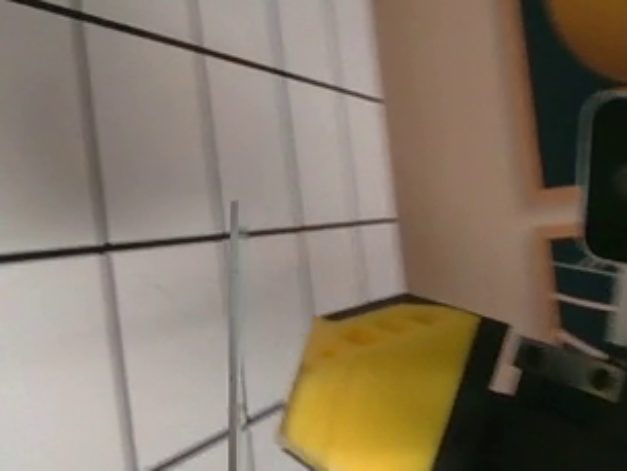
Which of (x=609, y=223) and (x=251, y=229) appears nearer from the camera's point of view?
(x=609, y=223)

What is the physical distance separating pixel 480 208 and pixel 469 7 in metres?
0.173

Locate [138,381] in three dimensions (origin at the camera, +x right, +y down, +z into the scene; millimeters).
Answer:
(-76, 64, 347)

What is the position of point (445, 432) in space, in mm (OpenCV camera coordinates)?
(33, 50, 209)

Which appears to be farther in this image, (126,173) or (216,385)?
(216,385)

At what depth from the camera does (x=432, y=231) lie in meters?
0.728

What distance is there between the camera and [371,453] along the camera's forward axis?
0.630ft

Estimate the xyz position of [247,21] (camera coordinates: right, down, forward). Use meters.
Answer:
(-0.040, -0.127, 0.485)

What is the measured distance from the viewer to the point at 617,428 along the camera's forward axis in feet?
0.657

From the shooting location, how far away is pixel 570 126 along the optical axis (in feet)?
2.279

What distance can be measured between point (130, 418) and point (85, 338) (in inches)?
1.74

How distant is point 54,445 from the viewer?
0.295 metres

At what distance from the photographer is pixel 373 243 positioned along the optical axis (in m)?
0.637

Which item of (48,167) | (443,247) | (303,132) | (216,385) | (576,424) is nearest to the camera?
(576,424)

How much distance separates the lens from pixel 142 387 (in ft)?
1.146

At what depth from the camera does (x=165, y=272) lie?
1.230 ft

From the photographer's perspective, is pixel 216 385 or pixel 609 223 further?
pixel 216 385

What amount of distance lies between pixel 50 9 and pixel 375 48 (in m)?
0.406

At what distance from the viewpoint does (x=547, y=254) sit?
701 mm

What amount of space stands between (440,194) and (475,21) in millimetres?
150

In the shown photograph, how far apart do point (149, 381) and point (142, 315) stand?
0.029m

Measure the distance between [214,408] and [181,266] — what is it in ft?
0.242

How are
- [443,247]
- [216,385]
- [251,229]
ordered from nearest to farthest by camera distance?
1. [216,385]
2. [251,229]
3. [443,247]
